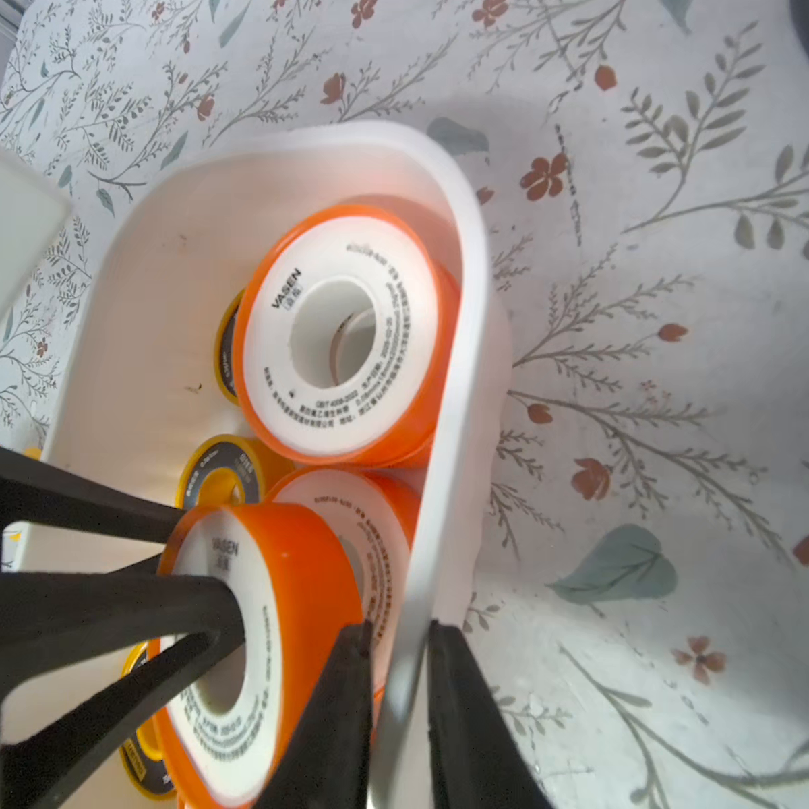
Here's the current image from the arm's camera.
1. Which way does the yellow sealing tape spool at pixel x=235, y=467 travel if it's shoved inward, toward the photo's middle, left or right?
right
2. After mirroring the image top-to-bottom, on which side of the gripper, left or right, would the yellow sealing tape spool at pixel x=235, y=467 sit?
left
